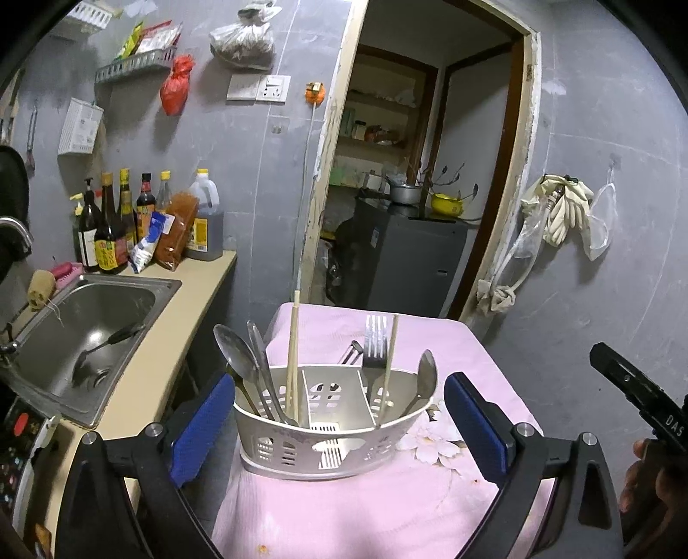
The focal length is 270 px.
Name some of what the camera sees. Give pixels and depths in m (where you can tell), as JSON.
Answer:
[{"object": "doorway", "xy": [412, 193], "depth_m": 1.415}, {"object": "pale utensil caddy", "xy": [336, 423], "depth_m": 0.300}, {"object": "steel sink", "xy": [77, 326]}, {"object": "pink flowered tablecloth", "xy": [366, 507], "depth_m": 0.229}, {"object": "spoon", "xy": [425, 369], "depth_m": 0.236}, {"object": "fork", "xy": [375, 339], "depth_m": 0.263}]

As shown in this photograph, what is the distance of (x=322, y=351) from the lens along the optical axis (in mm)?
443

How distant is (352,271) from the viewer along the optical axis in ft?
5.328

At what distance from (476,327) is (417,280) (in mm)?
417

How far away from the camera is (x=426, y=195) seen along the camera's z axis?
1.405 meters

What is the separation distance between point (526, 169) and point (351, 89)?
1.524m

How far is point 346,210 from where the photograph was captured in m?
2.002

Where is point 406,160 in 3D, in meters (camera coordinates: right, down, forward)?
(0.538, -1.114, 1.870)

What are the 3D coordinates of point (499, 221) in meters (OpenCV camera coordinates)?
(0.628, -0.309, 0.878)

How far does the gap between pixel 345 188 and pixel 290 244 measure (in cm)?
133.9

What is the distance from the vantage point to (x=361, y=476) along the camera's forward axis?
26.7 centimetres

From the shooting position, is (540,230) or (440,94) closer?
(540,230)

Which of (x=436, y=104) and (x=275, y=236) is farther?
(x=436, y=104)

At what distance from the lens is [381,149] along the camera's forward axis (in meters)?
1.858

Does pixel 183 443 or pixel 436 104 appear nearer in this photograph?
pixel 183 443

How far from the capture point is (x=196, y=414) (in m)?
0.075

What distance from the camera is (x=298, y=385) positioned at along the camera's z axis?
248 mm

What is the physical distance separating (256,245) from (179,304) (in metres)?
0.353
